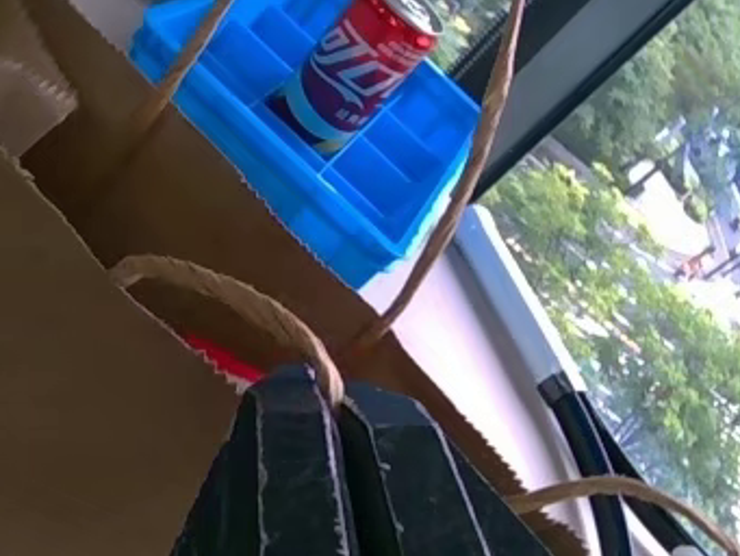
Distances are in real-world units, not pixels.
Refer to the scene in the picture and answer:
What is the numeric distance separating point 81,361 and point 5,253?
0.016 meters

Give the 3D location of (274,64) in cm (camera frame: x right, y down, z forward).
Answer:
(-6.1, -13.4, 54.3)

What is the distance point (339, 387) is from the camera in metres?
0.089

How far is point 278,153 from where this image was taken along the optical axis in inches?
16.66

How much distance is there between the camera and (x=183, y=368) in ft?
0.343

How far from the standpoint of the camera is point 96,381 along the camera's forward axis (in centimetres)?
10.5

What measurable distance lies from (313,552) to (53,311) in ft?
0.185

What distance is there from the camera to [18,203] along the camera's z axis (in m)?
0.099

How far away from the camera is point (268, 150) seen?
1.393 ft

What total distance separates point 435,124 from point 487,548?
1.884 ft

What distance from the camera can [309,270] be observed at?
0.198 metres

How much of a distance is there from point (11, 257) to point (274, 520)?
0.184ft

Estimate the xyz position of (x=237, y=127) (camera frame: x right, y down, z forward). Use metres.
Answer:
(-0.066, -0.074, 0.422)

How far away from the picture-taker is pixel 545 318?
2.021 feet

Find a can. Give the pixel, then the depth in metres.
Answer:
[350, 53], 0.486 metres
